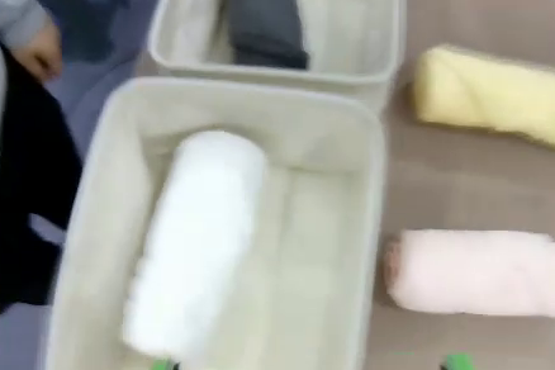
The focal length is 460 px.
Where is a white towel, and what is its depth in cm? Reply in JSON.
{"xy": [194, 246], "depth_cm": 37.6}
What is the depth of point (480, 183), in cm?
47.6
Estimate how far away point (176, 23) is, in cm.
43.9
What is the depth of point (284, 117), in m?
0.377
